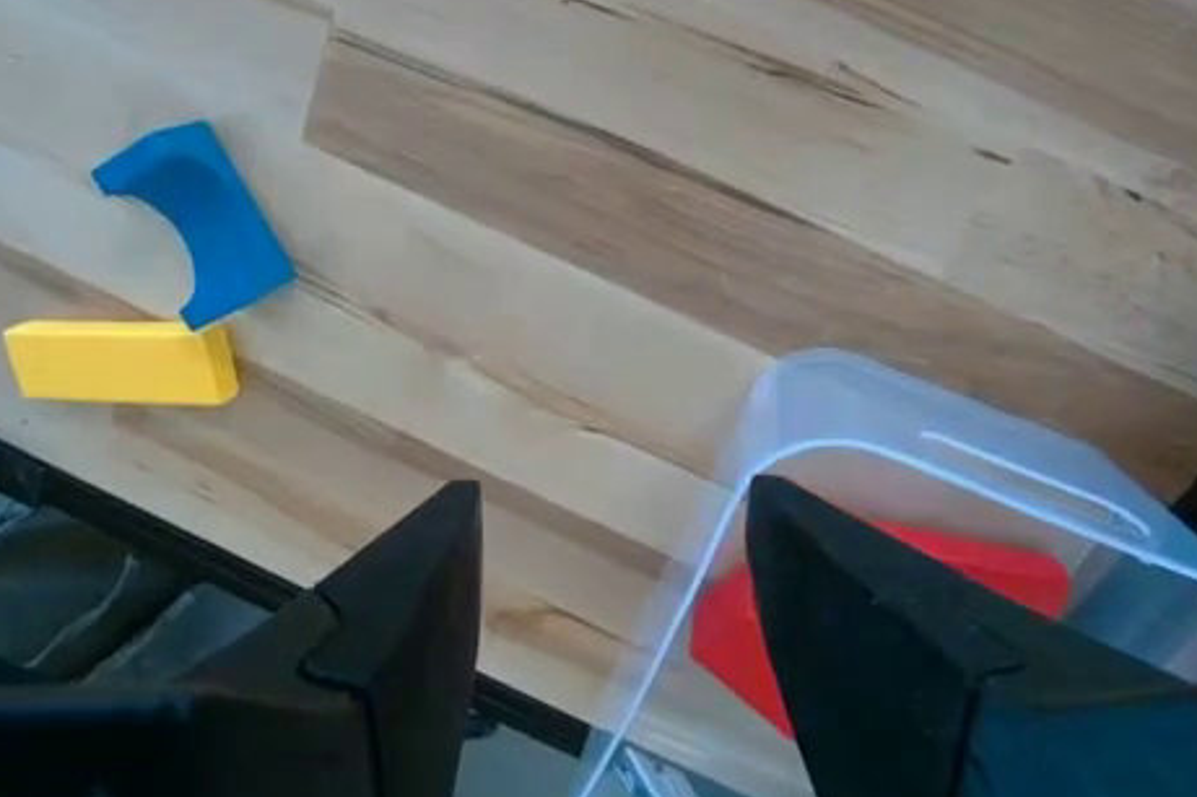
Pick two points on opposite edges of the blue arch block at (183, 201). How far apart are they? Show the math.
Real size ≈ 6.1 cm
Opposite edges: (143, 139), (248, 303)
Size in the image = √((248 − 143)² + (303 − 139)²) = 195 px
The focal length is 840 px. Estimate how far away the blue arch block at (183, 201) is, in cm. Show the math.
Depth = focal length × real size / size in the image = 840 × 6.1 / 195 = 26.3 cm
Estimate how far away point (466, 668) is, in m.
0.092
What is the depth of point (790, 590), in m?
0.089
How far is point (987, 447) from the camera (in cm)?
22.7
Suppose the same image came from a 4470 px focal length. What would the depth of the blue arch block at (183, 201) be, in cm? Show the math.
Depth = focal length × real size / size in the image = 4470 × 6.1 / 195 = 139.8 cm
